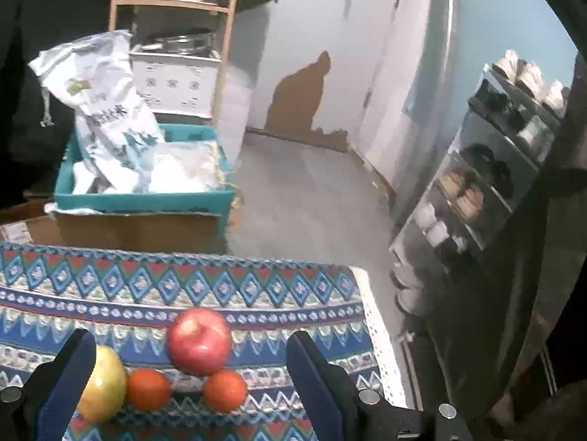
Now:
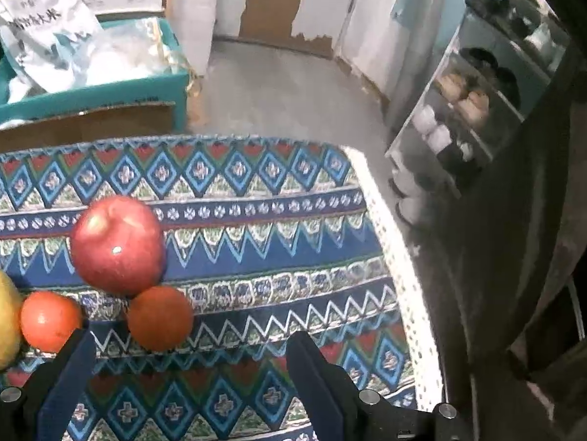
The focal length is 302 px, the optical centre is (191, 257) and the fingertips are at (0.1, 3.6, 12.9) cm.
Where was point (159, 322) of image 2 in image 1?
[224, 394]
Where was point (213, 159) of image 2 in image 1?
[260, 279]
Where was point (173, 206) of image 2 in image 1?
[231, 313]
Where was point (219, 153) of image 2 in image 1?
[264, 275]
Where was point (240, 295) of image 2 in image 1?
[274, 377]
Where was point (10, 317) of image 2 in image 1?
[122, 385]
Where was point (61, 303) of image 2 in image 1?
[157, 377]
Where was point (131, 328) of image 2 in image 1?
[205, 396]
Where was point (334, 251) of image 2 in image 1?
[339, 348]
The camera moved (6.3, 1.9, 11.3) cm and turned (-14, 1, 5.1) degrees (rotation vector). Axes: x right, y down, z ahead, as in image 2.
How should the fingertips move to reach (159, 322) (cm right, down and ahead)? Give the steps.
Same point in image 1: (224, 394)
Lens distortion: too large to triangulate
Estimated depth ≈ 19.3 cm
Right of the camera ≈ -2.1 cm
Down from the camera ≈ 4.3 cm
From the fingertips = (right, down, depth) - fingertips = (-2.1, 4.3, 19.3) - (0.1, 3.6, 12.9) = (-2.2, 0.7, 6.4) cm
Would closing now pinch that exact spot? no
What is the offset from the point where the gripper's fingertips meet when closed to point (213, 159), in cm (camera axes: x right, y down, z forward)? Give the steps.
Same point in image 1: (260, 279)
Lens distortion: small
With the camera's turn undone = (260, 279) rotated by (14, -1, -5.1) degrees = (254, 199)
Disparity in x = 254 - 213 = 41 px
Pixels from centre = 254 - 191 = 63 px
Depth = (focal length * move right - pixels from centre * move ahead) / disparity = (302 * 6.3 - 63 * 11.3) / 41 = (1902.6 - 711.9) / 41 = 1190.7 / 41 = 29.0 cm
Right of the camera ≈ 2.2 cm
Down from the camera ≈ -9.8 cm
From the fingertips = (right, down, depth) - fingertips = (2.2, -9.8, 29.0) - (0.1, 3.6, 12.9) = (2.1, -13.4, 16.1) cm
Would closing now pinch that exact spot? no
